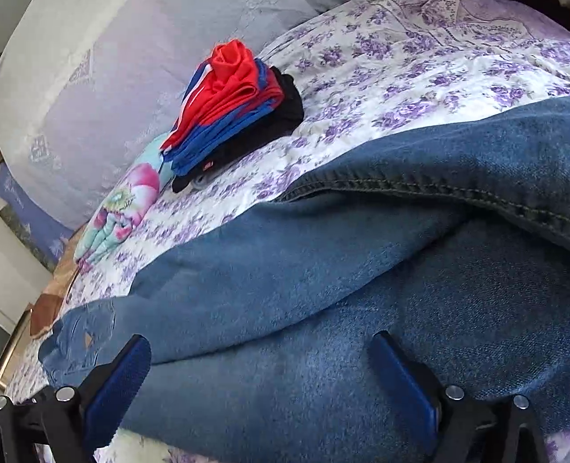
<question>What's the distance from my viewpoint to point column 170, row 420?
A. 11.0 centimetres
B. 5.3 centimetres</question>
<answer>A</answer>
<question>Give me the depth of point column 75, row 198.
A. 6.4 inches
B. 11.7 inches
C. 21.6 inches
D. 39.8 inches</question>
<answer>D</answer>
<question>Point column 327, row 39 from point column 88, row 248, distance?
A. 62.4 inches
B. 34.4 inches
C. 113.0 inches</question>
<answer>B</answer>
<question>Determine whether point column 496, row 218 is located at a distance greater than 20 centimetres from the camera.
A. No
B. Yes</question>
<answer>A</answer>
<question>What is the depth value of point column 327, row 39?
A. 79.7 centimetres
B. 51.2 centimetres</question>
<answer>B</answer>
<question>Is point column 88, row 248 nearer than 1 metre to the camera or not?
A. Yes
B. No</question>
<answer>A</answer>
